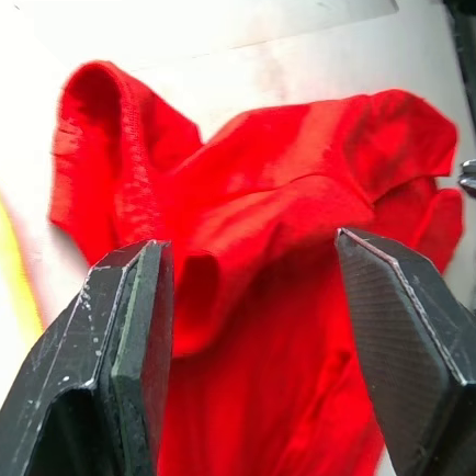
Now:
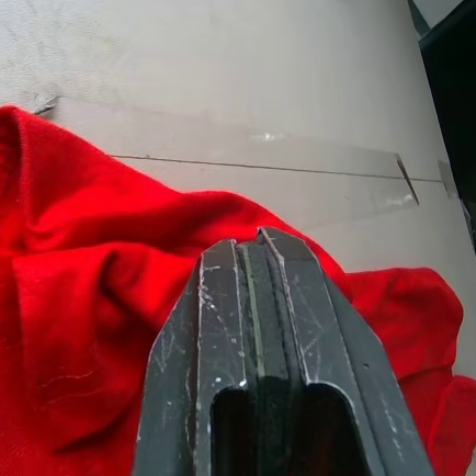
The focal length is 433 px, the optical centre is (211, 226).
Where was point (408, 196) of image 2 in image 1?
[386, 2]
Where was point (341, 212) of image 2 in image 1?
[316, 20]
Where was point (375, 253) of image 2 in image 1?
[354, 63]
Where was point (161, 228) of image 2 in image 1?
moved
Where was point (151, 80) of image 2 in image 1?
out of view
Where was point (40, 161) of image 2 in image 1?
moved
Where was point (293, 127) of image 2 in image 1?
out of view
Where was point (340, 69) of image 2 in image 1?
out of view
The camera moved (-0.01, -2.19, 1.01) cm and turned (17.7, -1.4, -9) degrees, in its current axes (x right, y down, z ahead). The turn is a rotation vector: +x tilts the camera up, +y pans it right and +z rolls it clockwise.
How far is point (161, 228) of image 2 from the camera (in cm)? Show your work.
Same point in image 1: it moved, so can't triangulate
Depth ≈ 14.0 cm
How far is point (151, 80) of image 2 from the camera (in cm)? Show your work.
Same point in image 1: out of view, so can't triangulate
Depth ≈ 19.1 cm
